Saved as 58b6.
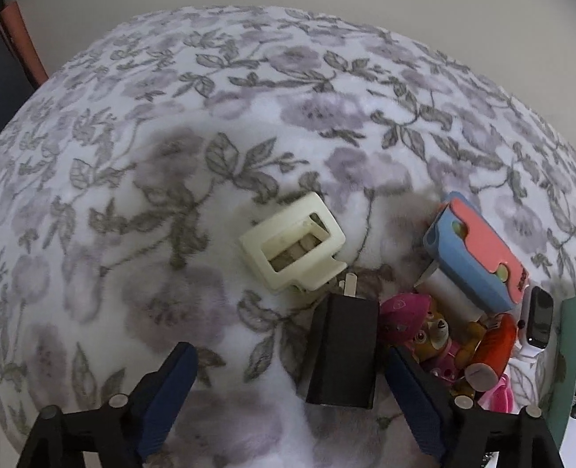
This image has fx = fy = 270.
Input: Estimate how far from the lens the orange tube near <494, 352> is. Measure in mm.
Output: 103
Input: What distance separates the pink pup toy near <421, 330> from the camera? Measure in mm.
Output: 117
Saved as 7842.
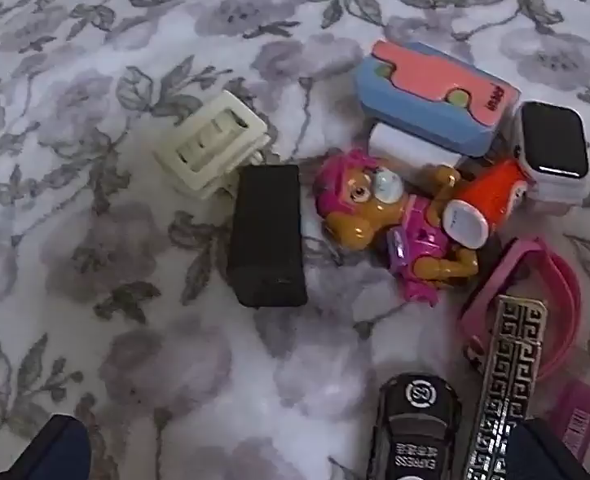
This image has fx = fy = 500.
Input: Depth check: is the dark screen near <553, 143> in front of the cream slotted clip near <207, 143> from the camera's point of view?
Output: Yes
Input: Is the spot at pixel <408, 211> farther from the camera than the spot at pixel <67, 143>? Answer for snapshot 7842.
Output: No
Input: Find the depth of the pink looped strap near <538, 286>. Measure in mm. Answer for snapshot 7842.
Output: 209
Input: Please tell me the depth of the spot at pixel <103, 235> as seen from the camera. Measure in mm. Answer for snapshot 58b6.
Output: 171
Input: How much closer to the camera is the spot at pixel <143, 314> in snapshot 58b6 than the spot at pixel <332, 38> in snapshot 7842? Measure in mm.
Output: 151
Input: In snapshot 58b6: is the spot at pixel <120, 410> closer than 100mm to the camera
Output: Yes
